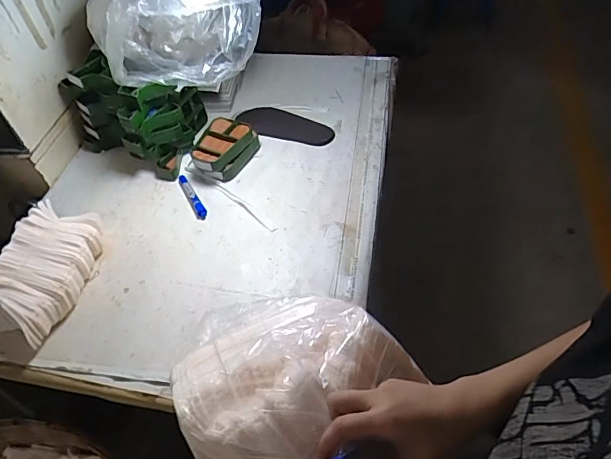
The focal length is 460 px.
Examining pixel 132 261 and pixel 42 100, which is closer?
pixel 132 261

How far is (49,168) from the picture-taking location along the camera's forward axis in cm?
101.9

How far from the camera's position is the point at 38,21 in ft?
3.25

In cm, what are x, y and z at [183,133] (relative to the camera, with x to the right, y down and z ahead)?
(-28.3, -22.1, 105.4)

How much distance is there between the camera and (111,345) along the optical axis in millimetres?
775

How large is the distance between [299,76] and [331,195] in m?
0.43

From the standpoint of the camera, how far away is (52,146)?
1.01 meters

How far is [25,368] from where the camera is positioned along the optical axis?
2.501 ft

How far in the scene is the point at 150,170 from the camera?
3.513ft

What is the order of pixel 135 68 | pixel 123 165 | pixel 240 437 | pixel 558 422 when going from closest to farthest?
pixel 558 422
pixel 240 437
pixel 135 68
pixel 123 165

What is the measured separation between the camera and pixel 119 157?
3.591 ft

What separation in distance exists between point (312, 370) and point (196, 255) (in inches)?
18.65

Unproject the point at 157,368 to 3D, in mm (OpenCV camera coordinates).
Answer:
(-239, 224, 736)

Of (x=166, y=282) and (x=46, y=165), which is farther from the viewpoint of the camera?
(x=46, y=165)

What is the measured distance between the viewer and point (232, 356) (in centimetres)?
55.1

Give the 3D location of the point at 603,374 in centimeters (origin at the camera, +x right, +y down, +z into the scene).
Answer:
(19.9, 9.7, 30.5)

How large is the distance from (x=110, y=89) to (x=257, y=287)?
557 millimetres

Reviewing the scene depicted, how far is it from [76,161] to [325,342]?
2.775 ft

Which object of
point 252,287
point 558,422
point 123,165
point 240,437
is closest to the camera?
point 558,422

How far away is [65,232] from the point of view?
851 mm

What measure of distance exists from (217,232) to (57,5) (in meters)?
0.66

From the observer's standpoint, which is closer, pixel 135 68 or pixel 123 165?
pixel 135 68

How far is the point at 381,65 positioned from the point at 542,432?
107.0cm
